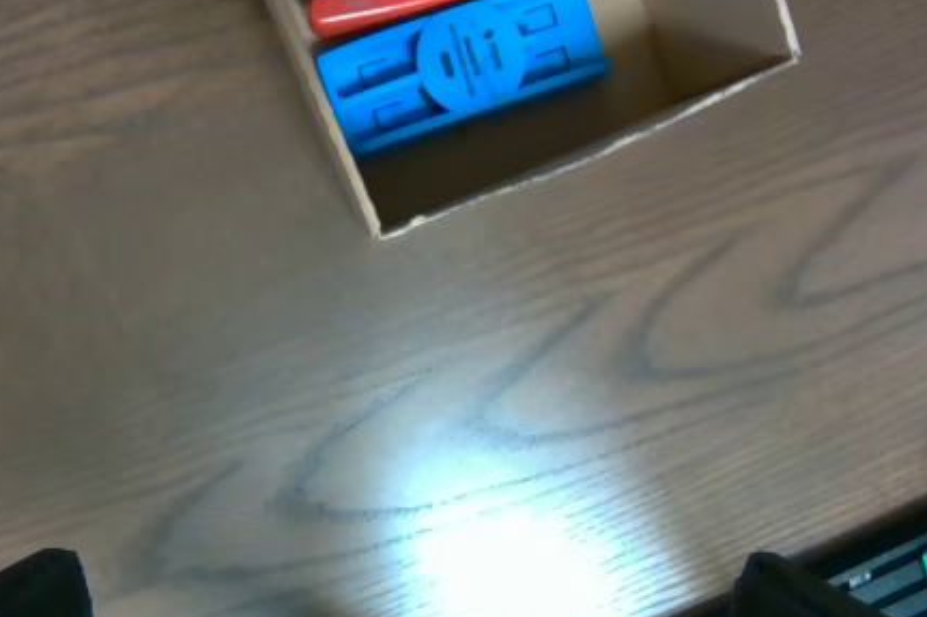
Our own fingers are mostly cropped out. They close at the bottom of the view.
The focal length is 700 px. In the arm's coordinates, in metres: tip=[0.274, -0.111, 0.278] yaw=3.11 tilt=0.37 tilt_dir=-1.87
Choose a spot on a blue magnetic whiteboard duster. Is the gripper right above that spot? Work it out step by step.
Blue magnetic whiteboard duster: at (487, 54)
Where the gripper would land: (345, 348)
Error right in the image ≈ 0.066 m
Error up in the image ≈ 0.148 m
Image right, in the arm's axes = (cos(yaw), sin(yaw)) = (cos(3.11), sin(3.11)) = (-1.000, 0.032)
Image up, in the arm's axes = (-sin(yaw), cos(yaw)) = (-0.032, -1.000)
Move = error right × image right + error up × image up = 0.066 × (-1.000, 0.032) + 0.148 × (-0.032, -1.000) = (-0.071, -0.146) m
New position = tip + move = (0.274, -0.111) + (-0.071, -0.146) = (0.203, -0.257) m
Length of the move = √((-0.071)² + (-0.146)²) = 0.162 m
Lined up (within 0.02 m)? 0.162 ≥ 0.02, so no
